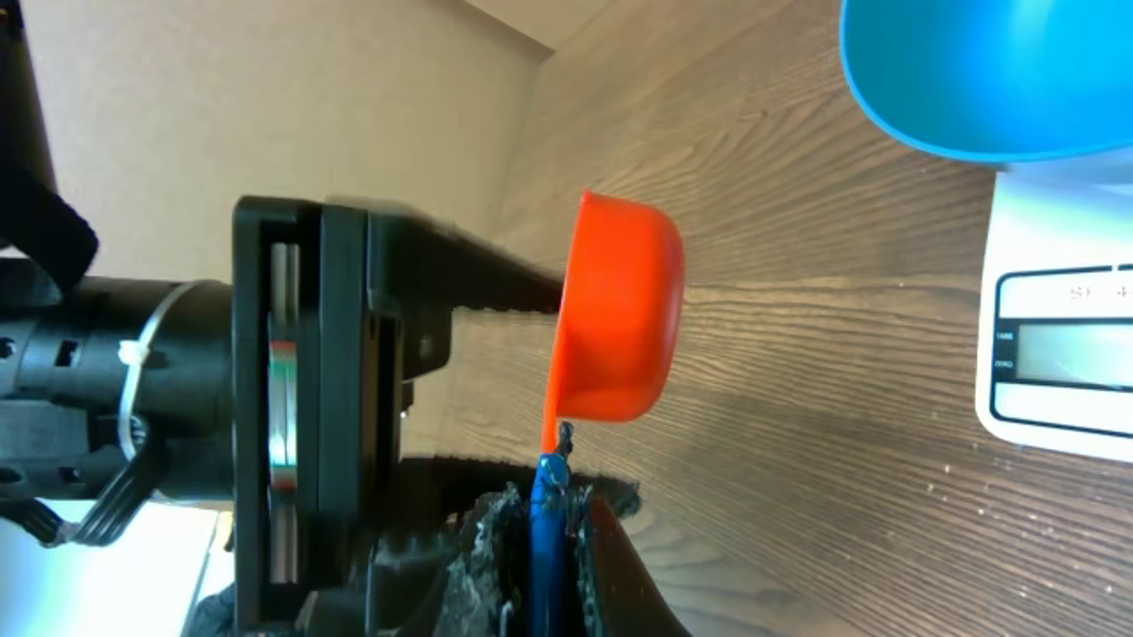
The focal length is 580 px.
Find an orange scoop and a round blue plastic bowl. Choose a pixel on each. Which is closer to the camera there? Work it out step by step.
Orange scoop: pixel (620, 315), depth ≈ 13.4 cm
Round blue plastic bowl: pixel (988, 78), depth ≈ 21.8 cm
Depths: 13.4 < 21.8
Closer to the camera: orange scoop
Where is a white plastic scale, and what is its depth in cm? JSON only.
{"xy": [1055, 301], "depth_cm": 20.3}
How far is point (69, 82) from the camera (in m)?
0.641
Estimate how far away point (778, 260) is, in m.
0.353
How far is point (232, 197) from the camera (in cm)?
72.4
